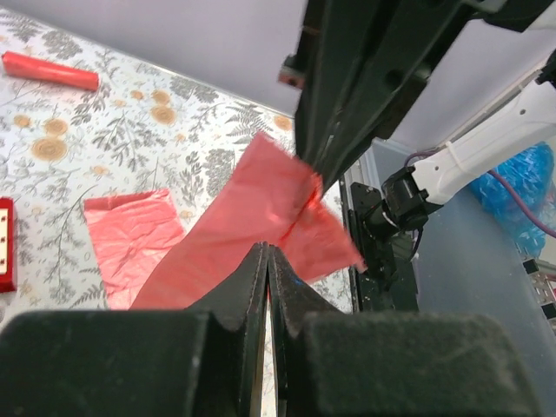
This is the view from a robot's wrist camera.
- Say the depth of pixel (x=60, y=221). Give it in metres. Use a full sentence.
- Looking through the camera, pixel (x=60, y=221) is about 0.409 metres away.
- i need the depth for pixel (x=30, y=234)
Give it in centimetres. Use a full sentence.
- The distance between the lens and pixel (x=30, y=234) is 38.8 centimetres.
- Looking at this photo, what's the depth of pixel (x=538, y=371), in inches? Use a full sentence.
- The distance between the lens and pixel (x=538, y=371) is 25.2 inches.
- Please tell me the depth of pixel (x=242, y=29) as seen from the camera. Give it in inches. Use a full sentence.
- Pixel (x=242, y=29) lies at roughly 23.9 inches from the camera.
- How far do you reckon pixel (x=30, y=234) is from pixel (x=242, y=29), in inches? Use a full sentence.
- The distance of pixel (x=30, y=234) from pixel (x=242, y=29) is about 18.7 inches.
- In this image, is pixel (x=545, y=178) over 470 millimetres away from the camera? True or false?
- True.
